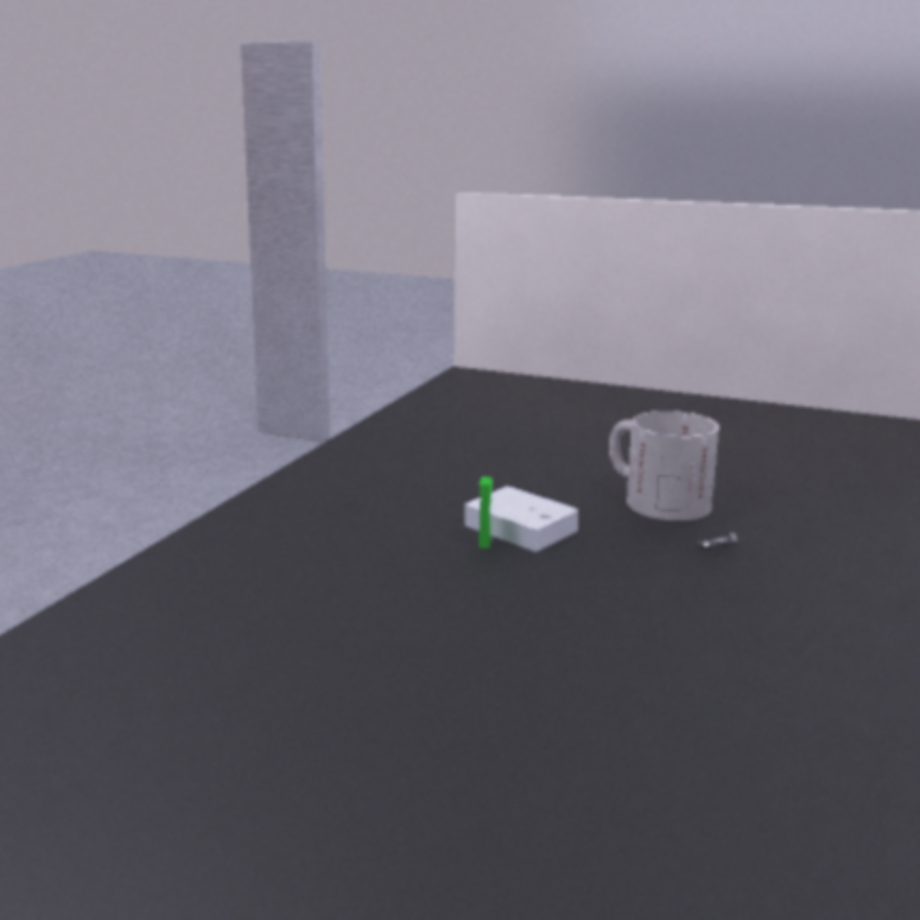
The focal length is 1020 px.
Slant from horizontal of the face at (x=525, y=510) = 0°
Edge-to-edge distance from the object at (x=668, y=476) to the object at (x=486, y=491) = 14.6 cm
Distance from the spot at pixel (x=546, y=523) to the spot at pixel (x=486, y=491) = 5.8 cm
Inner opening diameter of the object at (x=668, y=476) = 6.8 cm
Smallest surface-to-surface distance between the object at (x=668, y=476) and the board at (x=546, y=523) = 7.2 cm
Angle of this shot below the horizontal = 20°
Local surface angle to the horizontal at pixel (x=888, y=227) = 90°
